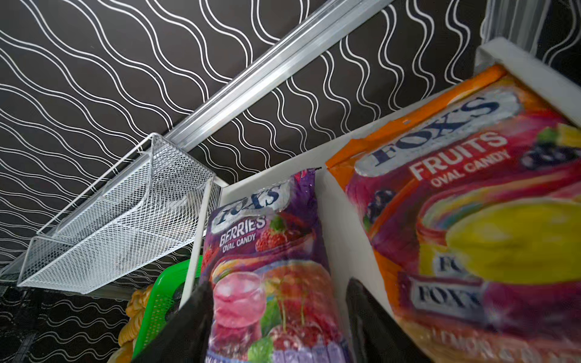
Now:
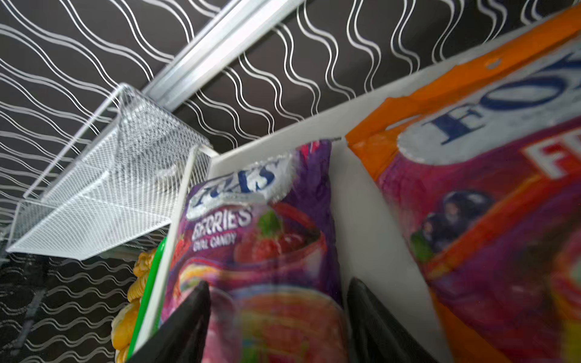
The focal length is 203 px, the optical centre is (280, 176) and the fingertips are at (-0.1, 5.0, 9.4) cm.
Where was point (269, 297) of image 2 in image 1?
[282, 268]
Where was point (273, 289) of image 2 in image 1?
[284, 263]
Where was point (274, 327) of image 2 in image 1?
[287, 285]
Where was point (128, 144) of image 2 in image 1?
[149, 179]
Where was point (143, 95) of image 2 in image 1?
[167, 140]
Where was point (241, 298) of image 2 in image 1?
[263, 272]
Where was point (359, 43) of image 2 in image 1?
[333, 97]
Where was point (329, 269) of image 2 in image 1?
[319, 250]
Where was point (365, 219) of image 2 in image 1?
[340, 217]
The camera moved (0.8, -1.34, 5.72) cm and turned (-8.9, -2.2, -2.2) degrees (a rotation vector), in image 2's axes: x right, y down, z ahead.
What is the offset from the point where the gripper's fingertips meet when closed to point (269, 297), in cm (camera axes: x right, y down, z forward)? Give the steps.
Same point in image 1: (282, 268)
Lens distortion: small
Without the rotation = (282, 268) rotated by (8.9, 2.2, 2.2) degrees = (287, 232)
Shift in y = 232 − 297 = -65 px
Pixels from centre = 232 − 176 = 56 px
Depth = (focal length × move down − pixels from centre × move ahead) ÷ shift = (203 × (-1.34) − 56 × 5.72) ÷ (-65) = (-272.02 − 320.32) ÷ (-65) = -592.34 ÷ (-65) = 9.1 cm
Right of the camera ≈ -0.5 cm
Down from the camera ≈ 5.1 cm
Offset = (right, down, depth) − fingertips = (-0.5, 5.1, 9.1) − (-0.1, 5.0, 9.4) = (-0.4, 0.1, -0.3) cm
Between the fingers? yes
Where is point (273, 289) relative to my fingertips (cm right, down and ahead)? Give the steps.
Same point in image 1: (284, 263)
Lens distortion: small
Without the rotation = (284, 263) rotated by (8.9, 2.2, 2.2) degrees = (289, 228)
Shift in y = 228 − 289 = -61 px
Pixels from centre = 228 − 176 = 52 px
Depth = (focal length × move down − pixels from centre × move ahead) ÷ shift = (203 × (-1.34) − 52 × 5.72) ÷ (-61) = (-272.02 − 297.44) ÷ (-61) = -569.46 ÷ (-61) = 9.3 cm
Right of the camera ≈ -0.3 cm
Down from the camera ≈ 4.9 cm
Offset = (right, down, depth) − fingertips = (-0.3, 4.9, 9.3) − (-0.1, 5.0, 9.4) = (-0.2, -0.1, -0.1) cm
Between the fingers? yes
